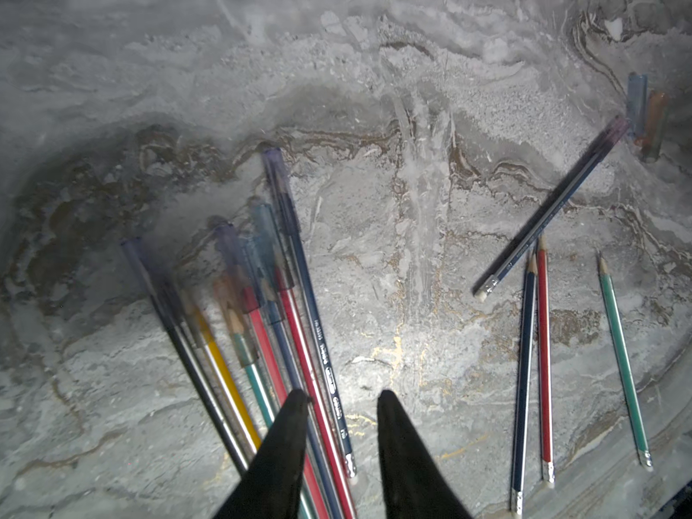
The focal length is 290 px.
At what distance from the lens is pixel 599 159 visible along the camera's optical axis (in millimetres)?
238

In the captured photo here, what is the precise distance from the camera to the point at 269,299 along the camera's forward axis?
0.168m

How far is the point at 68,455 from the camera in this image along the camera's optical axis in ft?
0.482

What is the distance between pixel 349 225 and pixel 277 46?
10.7 cm

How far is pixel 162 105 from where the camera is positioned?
151 mm

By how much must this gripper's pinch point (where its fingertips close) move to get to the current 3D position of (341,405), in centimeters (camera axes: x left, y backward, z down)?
(0.3, -8.5, 3.8)

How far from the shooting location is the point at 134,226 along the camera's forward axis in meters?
0.150

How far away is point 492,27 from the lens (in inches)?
8.09

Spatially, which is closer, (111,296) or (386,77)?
(111,296)

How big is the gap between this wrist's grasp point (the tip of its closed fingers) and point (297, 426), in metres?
0.020

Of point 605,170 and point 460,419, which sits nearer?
point 460,419

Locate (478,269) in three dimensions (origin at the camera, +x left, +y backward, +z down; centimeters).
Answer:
(-9.5, -20.9, 0.6)

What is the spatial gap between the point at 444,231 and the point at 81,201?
20.8 centimetres

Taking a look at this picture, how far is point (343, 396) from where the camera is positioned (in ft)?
0.601

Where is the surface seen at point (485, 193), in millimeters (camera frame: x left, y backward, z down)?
(-101, -208, -45)

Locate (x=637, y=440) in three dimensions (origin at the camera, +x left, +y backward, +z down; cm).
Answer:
(-25.1, -25.6, 14.5)

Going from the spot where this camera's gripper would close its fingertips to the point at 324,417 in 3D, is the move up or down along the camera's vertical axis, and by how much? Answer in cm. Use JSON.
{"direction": "down", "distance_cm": 4.2}

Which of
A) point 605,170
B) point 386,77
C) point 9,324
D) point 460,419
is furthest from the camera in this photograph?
point 605,170

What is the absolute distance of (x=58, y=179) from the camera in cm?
14.0

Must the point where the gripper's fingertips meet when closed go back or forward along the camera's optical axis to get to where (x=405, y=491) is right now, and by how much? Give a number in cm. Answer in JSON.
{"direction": "back", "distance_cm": 3.4}

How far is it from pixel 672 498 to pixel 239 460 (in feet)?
1.271

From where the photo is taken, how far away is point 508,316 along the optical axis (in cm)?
21.8

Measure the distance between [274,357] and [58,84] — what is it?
0.556 ft

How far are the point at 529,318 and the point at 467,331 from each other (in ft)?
0.177

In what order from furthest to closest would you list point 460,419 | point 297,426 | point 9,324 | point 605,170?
point 605,170
point 460,419
point 9,324
point 297,426

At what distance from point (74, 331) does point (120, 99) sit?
0.112 meters

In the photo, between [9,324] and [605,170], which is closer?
[9,324]
